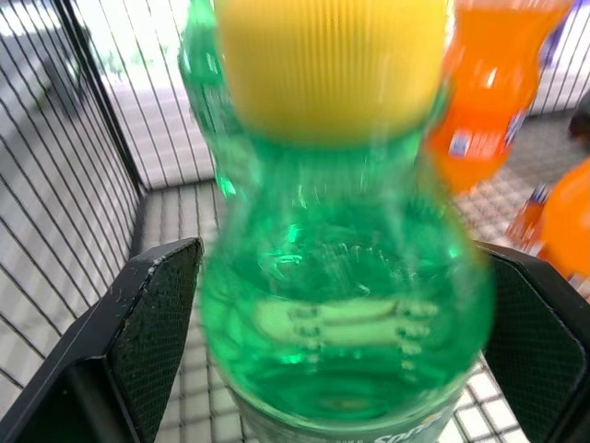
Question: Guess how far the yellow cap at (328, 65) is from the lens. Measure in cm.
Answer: 6.7cm.

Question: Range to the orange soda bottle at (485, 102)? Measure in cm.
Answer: Maybe 19.6cm.

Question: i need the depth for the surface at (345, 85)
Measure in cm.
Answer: The depth is 6.9cm.

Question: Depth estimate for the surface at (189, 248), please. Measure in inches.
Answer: It's about 3.7in away.

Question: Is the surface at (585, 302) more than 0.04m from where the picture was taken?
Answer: Yes.

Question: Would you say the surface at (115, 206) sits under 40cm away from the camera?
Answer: Yes.

